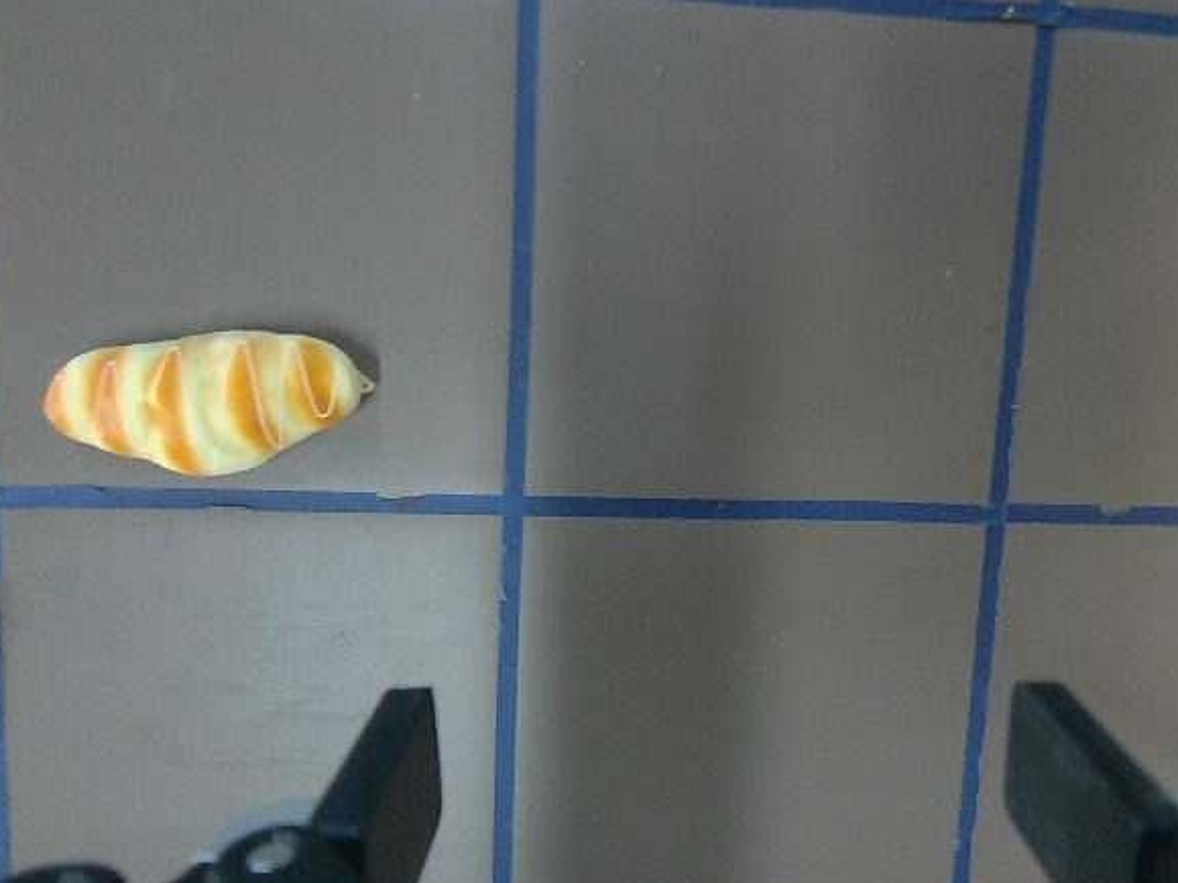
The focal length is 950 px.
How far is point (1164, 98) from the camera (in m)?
0.456
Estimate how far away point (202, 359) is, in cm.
40.4
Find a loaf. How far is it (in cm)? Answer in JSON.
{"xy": [206, 401], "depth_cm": 40.1}
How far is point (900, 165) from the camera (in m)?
0.451
